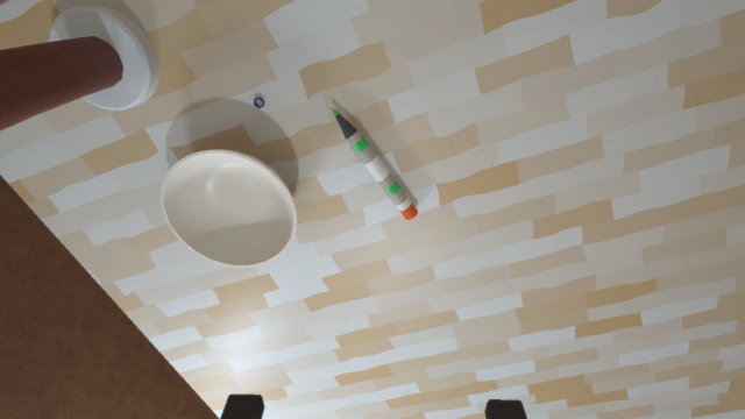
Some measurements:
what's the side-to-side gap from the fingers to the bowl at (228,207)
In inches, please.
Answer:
6.8 in left
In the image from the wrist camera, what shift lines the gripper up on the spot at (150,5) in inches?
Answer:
8.1 in left, then 3.6 in up
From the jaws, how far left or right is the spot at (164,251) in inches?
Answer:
10.6 in left
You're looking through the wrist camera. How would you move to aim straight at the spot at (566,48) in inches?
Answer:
6.7 in right, then 2.2 in up
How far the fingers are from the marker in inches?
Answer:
About 11.7 in
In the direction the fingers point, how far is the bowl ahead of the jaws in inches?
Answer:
About 12.0 in
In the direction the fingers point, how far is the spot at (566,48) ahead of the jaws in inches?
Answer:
About 12.1 in
